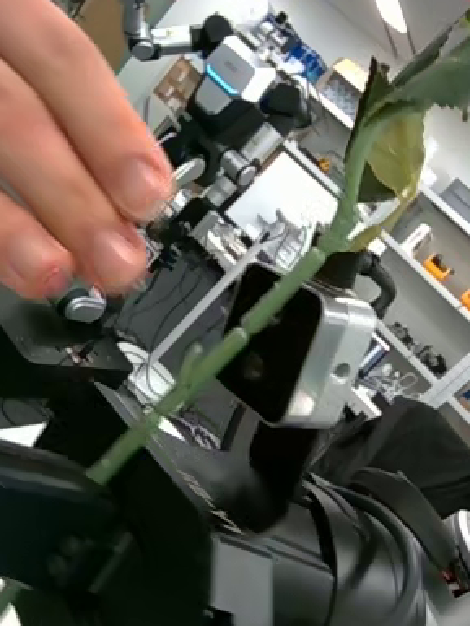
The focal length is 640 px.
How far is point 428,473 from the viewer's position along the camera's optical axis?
203.3 centimetres

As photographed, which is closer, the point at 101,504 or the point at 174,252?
the point at 101,504

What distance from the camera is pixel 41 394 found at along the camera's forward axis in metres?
2.389

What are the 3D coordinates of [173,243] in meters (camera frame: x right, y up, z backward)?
(-0.233, 0.260, -2.416)

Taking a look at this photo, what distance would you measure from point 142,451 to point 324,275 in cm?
7.5

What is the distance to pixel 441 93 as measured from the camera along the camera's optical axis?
165 mm

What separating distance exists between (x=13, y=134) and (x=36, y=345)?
7.359 feet

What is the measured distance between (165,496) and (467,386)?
17.906 ft

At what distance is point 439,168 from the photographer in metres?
5.834

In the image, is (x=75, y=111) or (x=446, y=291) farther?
(x=446, y=291)

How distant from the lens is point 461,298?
5.427 metres

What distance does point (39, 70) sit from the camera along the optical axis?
174 mm

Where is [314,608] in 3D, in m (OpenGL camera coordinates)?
(0.024, -0.089, -0.186)

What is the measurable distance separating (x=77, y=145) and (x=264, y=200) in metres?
3.006

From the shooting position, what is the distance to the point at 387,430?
2.073 metres

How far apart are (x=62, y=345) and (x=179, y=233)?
622mm

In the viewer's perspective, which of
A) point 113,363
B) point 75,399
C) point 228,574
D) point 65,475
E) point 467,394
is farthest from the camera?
point 467,394

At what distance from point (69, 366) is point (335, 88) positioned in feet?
15.158

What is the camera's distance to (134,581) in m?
0.161

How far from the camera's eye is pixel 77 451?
20.0cm

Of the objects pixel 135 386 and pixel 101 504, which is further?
pixel 135 386

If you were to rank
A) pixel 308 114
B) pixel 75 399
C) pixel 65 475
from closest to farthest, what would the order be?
pixel 65 475
pixel 75 399
pixel 308 114

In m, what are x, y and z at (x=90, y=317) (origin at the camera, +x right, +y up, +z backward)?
(-0.582, -0.022, -2.561)
